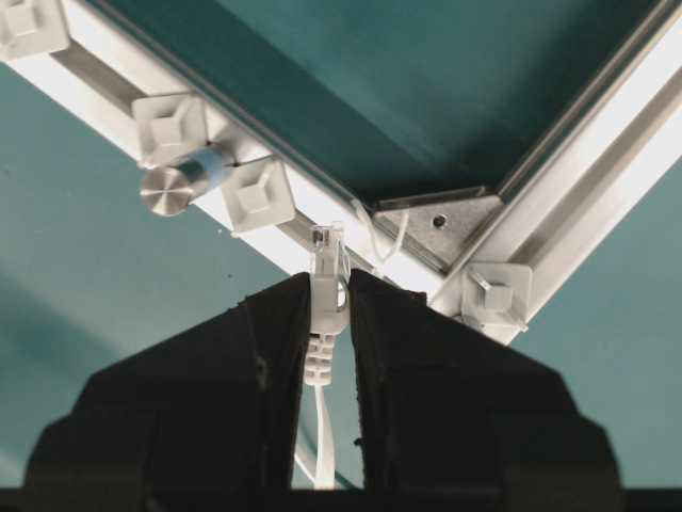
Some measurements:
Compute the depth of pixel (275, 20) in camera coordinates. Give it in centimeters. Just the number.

23

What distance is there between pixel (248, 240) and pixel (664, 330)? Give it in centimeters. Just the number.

15

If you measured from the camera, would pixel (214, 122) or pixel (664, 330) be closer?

pixel (214, 122)

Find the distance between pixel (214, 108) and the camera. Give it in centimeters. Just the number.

21

